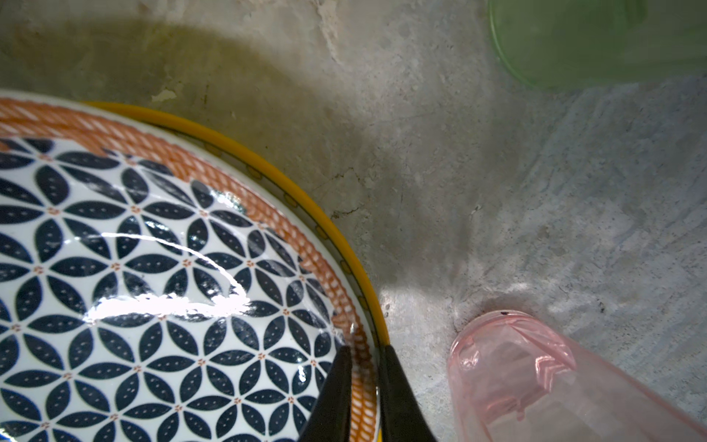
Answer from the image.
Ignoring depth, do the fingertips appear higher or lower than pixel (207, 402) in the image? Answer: Higher
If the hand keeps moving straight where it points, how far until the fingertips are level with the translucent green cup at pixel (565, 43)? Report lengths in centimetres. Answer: ~6.4 centimetres
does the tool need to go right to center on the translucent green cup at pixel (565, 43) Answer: Yes
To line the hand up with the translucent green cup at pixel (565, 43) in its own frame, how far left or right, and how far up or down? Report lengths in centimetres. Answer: Right: 8.8 centimetres / up: 10.2 centimetres
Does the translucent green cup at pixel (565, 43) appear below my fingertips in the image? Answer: No
